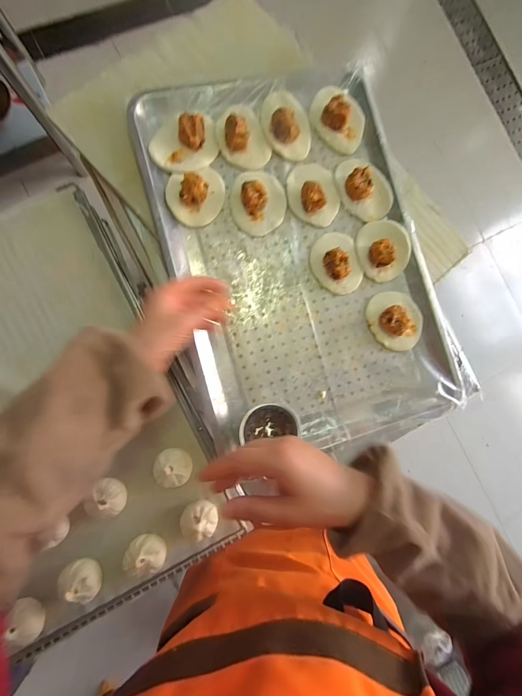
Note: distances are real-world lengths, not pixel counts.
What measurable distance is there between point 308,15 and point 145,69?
1.804 m

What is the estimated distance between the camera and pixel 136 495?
0.455 meters

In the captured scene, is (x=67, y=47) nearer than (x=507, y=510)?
Yes

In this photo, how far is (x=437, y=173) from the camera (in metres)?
1.660

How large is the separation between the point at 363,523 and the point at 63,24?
1.836 meters

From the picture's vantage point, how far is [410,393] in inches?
18.58

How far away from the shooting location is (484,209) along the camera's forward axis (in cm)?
154.4

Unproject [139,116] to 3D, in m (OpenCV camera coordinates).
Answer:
(-0.176, -0.335, 0.438)

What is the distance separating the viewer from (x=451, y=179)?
1.620 m

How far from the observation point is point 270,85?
1.537 feet

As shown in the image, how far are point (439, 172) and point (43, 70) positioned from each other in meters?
1.882

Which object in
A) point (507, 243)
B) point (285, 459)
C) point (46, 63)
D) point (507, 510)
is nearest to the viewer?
point (285, 459)

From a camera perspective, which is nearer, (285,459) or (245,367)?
(285,459)

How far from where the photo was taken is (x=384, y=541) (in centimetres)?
23.4

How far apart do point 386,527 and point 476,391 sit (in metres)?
0.506

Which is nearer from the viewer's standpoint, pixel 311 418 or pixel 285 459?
pixel 285 459

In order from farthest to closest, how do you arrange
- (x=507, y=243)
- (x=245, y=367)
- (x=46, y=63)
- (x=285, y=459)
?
(x=507, y=243) > (x=46, y=63) > (x=245, y=367) > (x=285, y=459)

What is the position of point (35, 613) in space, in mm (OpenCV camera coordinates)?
(-306, 361, 412)

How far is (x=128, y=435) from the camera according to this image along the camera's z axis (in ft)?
0.929

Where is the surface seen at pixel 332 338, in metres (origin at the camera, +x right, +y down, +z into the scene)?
(0.113, -0.015, 0.478)

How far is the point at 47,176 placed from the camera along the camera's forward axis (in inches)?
46.05

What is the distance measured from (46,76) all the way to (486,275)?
210.2 cm

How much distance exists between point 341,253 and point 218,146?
0.821 feet
